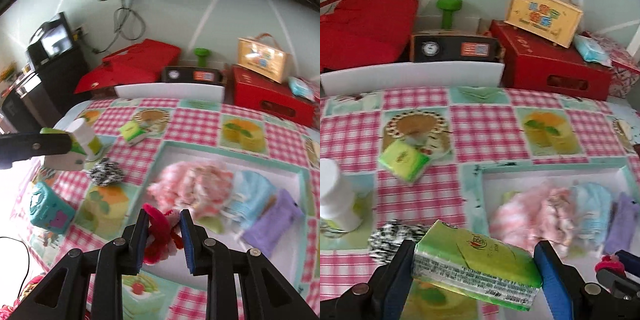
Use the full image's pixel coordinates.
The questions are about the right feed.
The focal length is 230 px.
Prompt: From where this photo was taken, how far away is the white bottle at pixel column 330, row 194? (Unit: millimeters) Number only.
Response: 185

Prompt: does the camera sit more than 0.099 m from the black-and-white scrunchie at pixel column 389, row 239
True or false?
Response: true

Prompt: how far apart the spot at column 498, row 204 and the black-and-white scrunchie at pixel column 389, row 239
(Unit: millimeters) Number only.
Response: 152

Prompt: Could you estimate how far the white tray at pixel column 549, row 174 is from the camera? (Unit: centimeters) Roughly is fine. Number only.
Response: 35

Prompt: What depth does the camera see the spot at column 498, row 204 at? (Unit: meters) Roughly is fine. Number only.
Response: 0.31

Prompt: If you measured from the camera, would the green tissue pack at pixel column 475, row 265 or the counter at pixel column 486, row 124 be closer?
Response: green tissue pack

